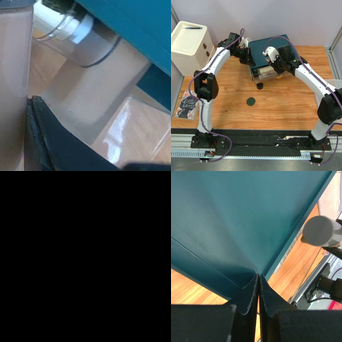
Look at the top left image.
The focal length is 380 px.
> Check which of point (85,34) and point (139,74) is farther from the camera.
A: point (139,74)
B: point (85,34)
A
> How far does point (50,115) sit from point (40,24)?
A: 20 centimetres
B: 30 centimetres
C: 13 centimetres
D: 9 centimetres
D
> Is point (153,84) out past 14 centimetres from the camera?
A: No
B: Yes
B
